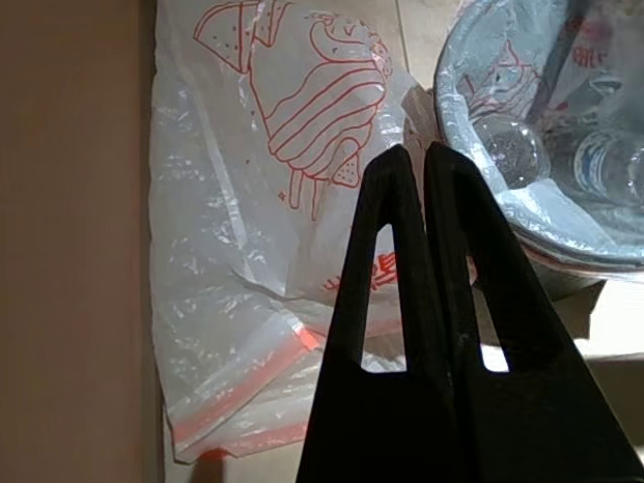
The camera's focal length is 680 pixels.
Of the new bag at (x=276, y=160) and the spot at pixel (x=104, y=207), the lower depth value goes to the spot at pixel (x=104, y=207).
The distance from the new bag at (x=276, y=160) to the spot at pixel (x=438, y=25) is 13.3 inches.
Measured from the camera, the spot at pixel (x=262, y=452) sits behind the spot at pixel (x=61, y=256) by 10.3 inches.
